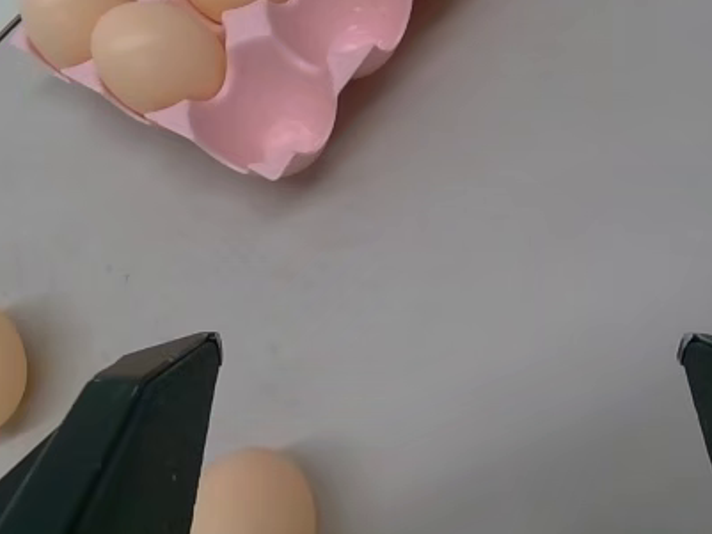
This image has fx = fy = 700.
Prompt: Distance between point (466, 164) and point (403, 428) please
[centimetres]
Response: Around 9.2 cm.

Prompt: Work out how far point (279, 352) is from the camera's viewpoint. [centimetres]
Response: Estimated at 21.4 cm.

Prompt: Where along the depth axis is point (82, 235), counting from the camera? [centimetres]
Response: Close to 25.5 cm.

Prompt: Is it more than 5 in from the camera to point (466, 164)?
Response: Yes.

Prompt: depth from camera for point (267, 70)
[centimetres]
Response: 24.4 cm, roughly.

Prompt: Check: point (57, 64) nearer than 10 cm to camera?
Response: No.

